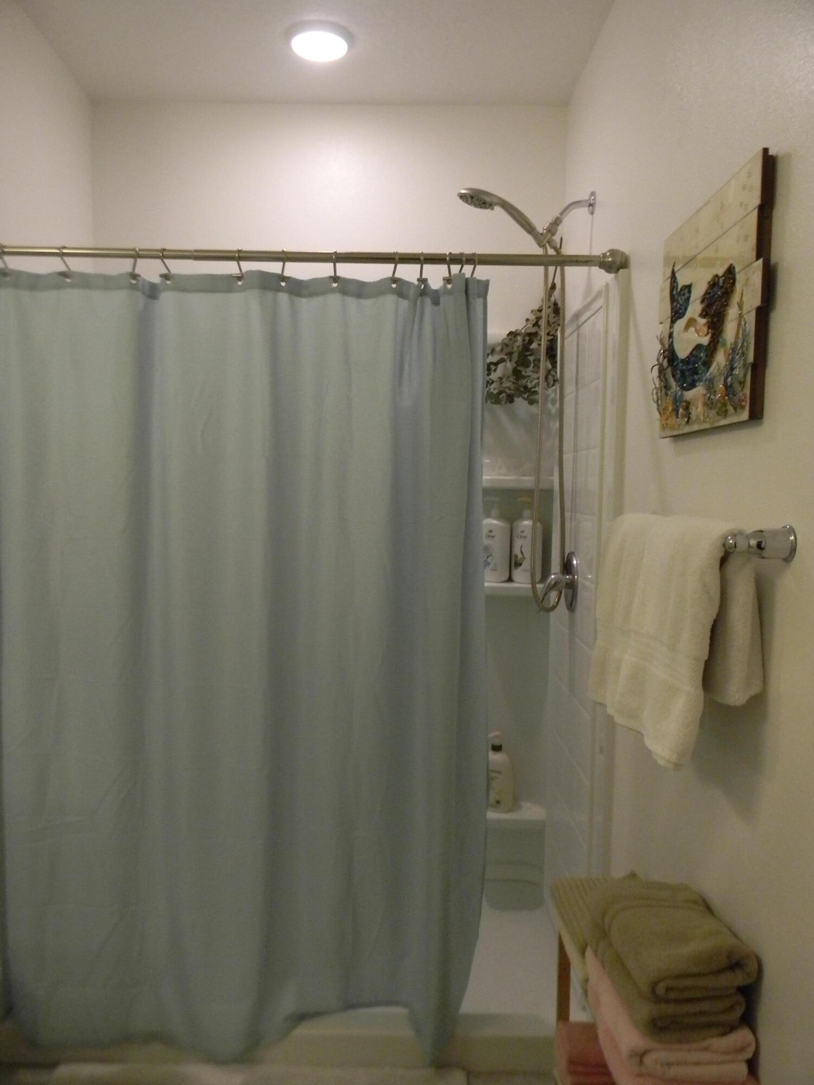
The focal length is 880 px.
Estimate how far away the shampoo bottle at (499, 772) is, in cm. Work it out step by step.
Endpoints: (500, 733), (499, 813)
True size ≈ 26.3 cm
Size in the image = √((500 − 499)² + (813 − 733)²) = 80 px
Depth = focal length × true size ÷ size in the image = 880 × 26.3 ÷ 80 = 289.3 cm
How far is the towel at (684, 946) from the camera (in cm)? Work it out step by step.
Endpoints: (612, 881), (728, 993)
True size ≈ 24.1 cm
Size in the image = √((728 − 612)² + (993 − 881)²) = 161 px
Depth = focal length × true size ÷ size in the image = 880 × 24.1 ÷ 161 = 131.7 cm
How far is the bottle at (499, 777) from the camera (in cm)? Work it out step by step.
Endpoints: (500, 733), (500, 813)
True size ≈ 26.1 cm
Size in the image = 813 − 733 = 80 px
Depth = focal length × true size ÷ size in the image = 880 × 26.1 ÷ 80 = 287.1 cm
